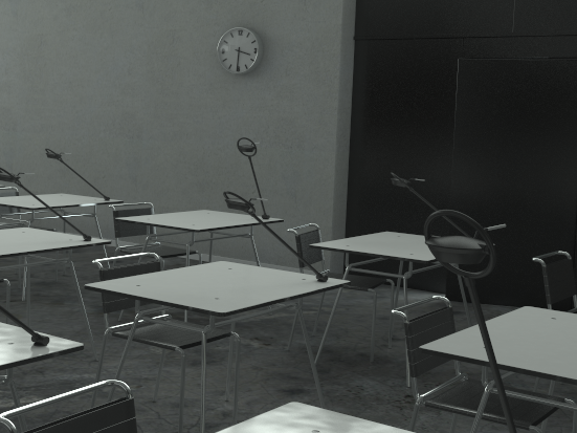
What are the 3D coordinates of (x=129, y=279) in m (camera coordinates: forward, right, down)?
(3.81, -0.65, 0.26)

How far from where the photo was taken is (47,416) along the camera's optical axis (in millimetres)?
4088

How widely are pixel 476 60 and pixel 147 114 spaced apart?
10.7 ft

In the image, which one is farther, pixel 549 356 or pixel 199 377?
pixel 199 377

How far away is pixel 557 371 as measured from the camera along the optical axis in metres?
2.73

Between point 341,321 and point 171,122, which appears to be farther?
point 171,122

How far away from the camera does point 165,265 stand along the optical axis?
806cm

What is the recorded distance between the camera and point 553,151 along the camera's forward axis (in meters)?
6.78

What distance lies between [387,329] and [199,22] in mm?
3589

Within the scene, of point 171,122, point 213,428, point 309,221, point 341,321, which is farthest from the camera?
point 171,122

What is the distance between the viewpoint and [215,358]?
517cm

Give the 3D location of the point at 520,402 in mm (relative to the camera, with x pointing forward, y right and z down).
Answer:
(3272, 788, 627)

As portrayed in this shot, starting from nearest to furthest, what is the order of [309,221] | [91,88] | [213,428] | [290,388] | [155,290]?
[155,290] → [213,428] → [290,388] → [309,221] → [91,88]

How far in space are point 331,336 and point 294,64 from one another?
2755 millimetres

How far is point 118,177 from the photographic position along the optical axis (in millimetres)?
8912

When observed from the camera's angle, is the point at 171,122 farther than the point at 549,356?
Yes

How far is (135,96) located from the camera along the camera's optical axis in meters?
8.72

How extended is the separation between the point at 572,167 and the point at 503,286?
1002 mm

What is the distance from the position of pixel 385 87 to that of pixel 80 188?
3.44m

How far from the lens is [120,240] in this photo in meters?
8.95

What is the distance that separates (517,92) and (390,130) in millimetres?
1114

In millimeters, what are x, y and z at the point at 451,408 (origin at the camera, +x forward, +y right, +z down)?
(3164, 537, 630)

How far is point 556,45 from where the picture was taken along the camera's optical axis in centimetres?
671
